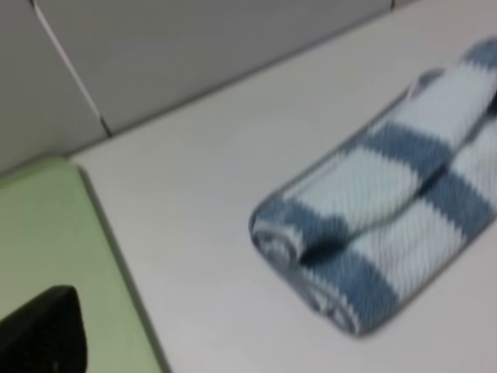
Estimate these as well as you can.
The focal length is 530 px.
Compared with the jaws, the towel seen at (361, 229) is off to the right.
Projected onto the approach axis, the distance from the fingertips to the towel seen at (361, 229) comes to 31.0 centimetres.
